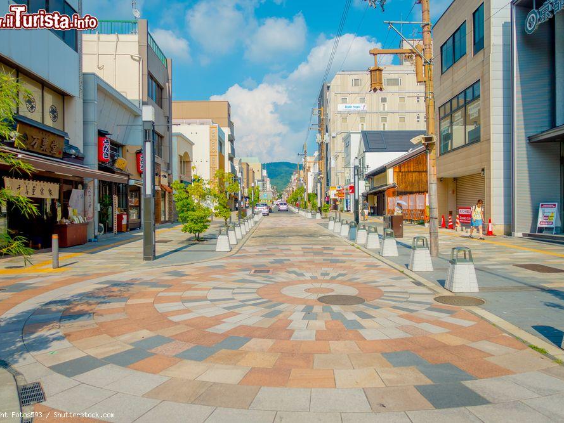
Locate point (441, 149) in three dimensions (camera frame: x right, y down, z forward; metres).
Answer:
(11.52, -4.43, 28.35)

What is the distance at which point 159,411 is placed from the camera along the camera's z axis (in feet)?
12.1

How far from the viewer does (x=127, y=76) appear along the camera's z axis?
1270 inches

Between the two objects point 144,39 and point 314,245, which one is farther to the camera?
point 144,39

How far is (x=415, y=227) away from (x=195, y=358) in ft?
92.6

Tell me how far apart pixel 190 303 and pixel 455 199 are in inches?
1008

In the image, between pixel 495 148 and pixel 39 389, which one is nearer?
pixel 39 389

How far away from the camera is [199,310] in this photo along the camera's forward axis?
722cm

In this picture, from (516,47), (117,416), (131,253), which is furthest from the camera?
(516,47)

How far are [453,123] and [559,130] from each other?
9.17 metres

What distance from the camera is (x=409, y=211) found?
1521 inches

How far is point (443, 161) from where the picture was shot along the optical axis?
91.4 ft

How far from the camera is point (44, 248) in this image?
1810cm

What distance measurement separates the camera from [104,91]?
2375 centimetres

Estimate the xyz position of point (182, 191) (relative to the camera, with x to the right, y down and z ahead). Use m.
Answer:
(-5.11, -1.01, 20.30)

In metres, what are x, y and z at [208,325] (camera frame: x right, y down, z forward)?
(-1.18, 1.82, 6.35)

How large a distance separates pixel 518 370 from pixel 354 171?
23.3m

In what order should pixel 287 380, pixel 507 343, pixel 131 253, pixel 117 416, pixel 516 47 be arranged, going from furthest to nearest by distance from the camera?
pixel 516 47 → pixel 131 253 → pixel 507 343 → pixel 287 380 → pixel 117 416

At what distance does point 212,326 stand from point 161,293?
283 cm

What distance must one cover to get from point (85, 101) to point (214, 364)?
69.4ft

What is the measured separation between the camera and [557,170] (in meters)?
19.5

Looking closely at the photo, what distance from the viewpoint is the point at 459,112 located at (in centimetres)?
2521

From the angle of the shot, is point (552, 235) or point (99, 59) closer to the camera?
point (552, 235)
